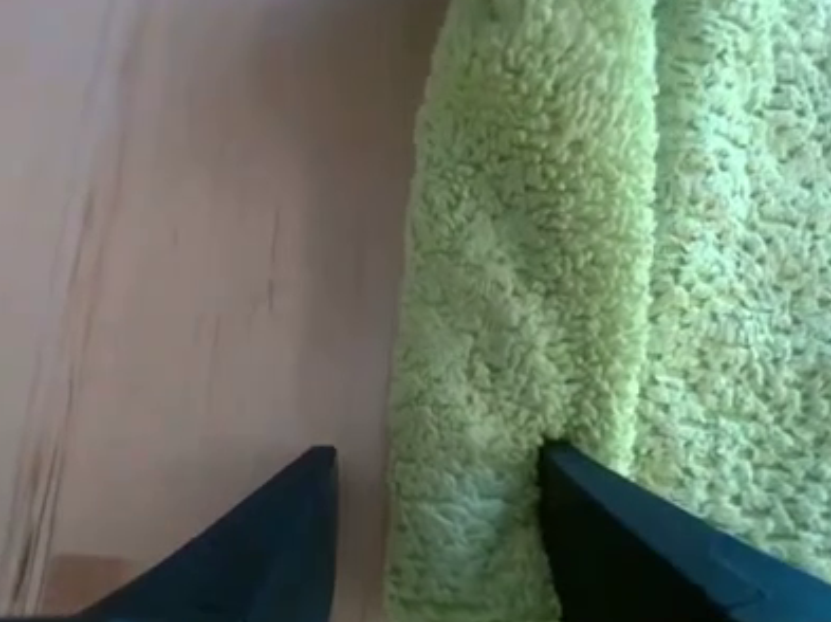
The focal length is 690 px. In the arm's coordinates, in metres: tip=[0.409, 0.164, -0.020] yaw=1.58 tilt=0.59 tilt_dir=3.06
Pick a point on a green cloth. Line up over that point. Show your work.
Green cloth: at (722, 293)
Going straight down, the gripper lands at: (436, 475)
Error right in the image ≈ 0.048 m
Error up in the image ≈ 0.031 m
Image right, in the arm's axes = (cos(yaw), sin(yaw)) = (cos(1.58), sin(1.58)) = (-0.009, 1.000)
Image up, in the arm's axes = (-sin(yaw), cos(yaw)) = (-1.000, -0.009)
Move = error right × image right + error up × image up = 0.048 × (-0.009, 1.000) + 0.031 × (-1.000, -0.009) = (-0.031, 0.048) m
Goal = tip + move = (0.409, 0.164) + (-0.031, 0.048) = (0.378, 0.212) m
Length of the move = √((-0.031)² + 0.048²) = 0.057 m
Lined up before the move (within 0.02 m)? 0.057 ≥ 0.02, so no
